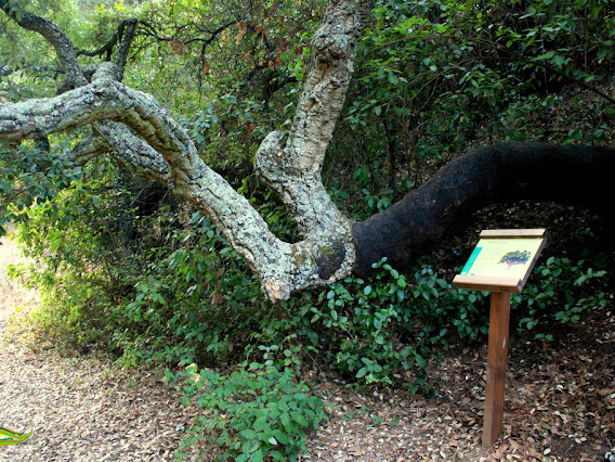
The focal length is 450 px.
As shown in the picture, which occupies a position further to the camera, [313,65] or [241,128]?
[241,128]

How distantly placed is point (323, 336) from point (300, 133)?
66.6 inches

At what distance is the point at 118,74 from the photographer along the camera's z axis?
15.1 ft

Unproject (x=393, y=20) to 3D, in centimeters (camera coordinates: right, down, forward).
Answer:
(80, -196, 415)

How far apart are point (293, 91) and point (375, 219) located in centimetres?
143

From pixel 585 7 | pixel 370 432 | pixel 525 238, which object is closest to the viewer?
pixel 525 238

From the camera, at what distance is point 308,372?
3.44 meters

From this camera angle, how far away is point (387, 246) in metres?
3.46

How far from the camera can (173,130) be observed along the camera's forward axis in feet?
10.4

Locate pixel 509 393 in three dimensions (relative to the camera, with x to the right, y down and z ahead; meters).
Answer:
(1.35, 1.09, 2.99)

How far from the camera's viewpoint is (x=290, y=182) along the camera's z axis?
357 cm

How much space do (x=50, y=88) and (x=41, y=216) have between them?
1821 mm

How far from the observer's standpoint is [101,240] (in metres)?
5.52

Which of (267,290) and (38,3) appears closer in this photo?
(267,290)

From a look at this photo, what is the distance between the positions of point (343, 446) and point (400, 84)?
293 cm

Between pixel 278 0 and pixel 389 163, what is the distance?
7.06 feet

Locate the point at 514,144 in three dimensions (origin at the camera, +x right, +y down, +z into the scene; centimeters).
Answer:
(162, -67, 348)

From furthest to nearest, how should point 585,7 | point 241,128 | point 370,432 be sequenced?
1. point 241,128
2. point 585,7
3. point 370,432

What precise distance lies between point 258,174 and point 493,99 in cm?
240

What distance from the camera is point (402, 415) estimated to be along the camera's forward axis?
309cm

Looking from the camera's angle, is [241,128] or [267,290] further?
[241,128]

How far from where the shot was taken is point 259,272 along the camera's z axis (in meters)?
3.23

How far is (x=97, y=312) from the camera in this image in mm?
5153
